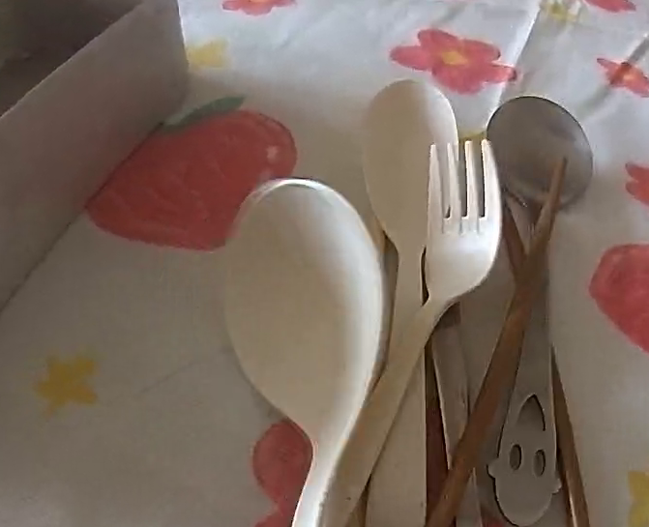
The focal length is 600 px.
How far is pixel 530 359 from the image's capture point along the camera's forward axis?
162 mm

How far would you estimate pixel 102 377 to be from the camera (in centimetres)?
15.5

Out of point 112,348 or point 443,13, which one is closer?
point 112,348

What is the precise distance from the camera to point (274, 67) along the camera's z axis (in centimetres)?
25.3

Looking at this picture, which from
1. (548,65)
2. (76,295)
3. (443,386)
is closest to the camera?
(443,386)

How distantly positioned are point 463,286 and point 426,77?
130 millimetres

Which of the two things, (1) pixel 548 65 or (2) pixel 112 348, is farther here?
(1) pixel 548 65

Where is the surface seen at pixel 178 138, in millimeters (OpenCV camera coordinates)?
(-54, -49, 220)

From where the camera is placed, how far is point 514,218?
7.82 inches

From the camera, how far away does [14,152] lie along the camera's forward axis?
15.4cm

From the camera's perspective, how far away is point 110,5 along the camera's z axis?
0.755ft

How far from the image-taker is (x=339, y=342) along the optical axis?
0.474ft

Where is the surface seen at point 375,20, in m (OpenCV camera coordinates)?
(0.026, -0.125, 0.285)

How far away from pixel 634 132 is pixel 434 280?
0.153 m

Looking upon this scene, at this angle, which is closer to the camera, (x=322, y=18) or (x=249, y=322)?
(x=249, y=322)

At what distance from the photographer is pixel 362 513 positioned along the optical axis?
4.92 inches

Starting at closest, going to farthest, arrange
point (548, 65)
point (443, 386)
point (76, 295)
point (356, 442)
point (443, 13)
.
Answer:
point (356, 442), point (443, 386), point (76, 295), point (548, 65), point (443, 13)

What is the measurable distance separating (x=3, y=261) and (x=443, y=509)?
0.144 metres

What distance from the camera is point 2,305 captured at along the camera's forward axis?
168mm

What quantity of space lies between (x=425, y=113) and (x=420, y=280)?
62mm

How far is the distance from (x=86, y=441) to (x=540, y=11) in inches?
12.72

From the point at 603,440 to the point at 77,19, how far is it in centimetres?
26.6

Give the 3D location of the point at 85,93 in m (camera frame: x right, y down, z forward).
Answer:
(-0.074, -0.058, 0.176)
